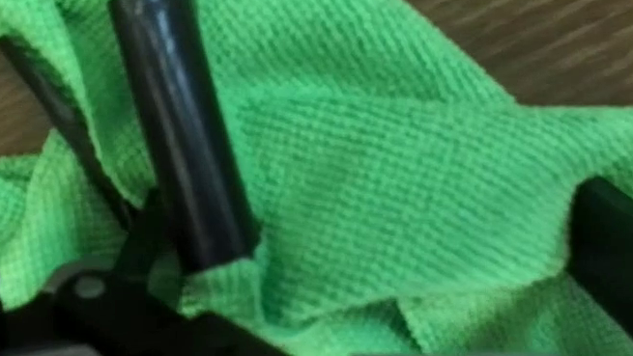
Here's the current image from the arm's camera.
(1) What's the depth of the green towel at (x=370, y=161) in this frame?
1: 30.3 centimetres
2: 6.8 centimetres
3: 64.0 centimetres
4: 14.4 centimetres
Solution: 4
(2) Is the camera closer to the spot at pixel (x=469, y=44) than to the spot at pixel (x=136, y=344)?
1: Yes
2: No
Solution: 2
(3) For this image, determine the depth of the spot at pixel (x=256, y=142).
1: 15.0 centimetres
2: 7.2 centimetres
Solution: 1
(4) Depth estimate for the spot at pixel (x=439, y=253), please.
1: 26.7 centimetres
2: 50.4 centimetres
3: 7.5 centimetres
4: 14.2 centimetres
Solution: 4
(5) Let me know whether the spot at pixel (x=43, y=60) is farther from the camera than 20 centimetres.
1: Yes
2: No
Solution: 2
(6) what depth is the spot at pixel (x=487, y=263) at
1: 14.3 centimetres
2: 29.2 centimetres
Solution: 1
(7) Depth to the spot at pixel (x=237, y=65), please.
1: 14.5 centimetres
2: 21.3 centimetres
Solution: 1
